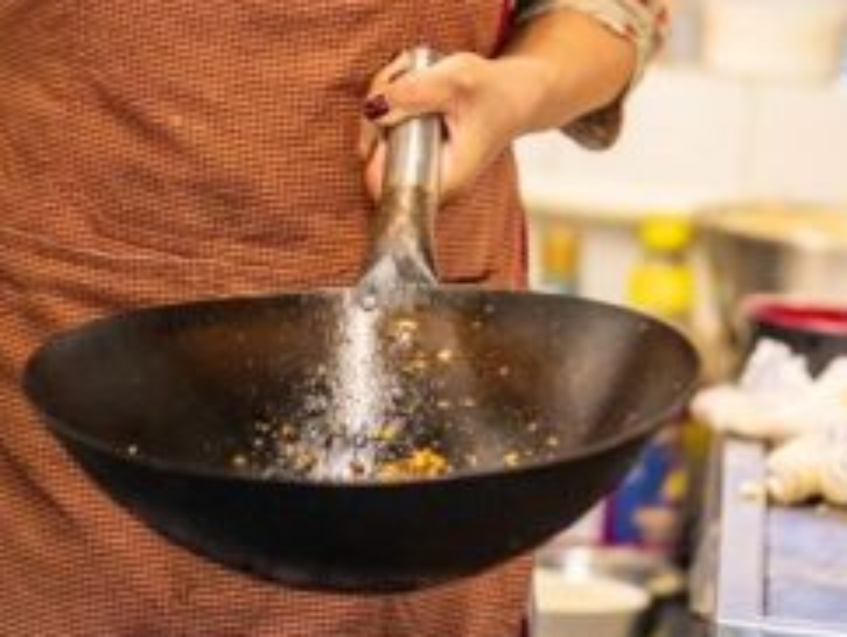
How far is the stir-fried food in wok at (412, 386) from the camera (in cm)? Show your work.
Opposite edges: (248, 438), (551, 438)
True span ≈ 22.7 cm
Span in the image = 551 - 248 = 303 px
Focal length ≈ 3660 px
Distance from the camera = focal length · true span / span in the image = 3660 · 22.7 / 303 = 274.2 cm
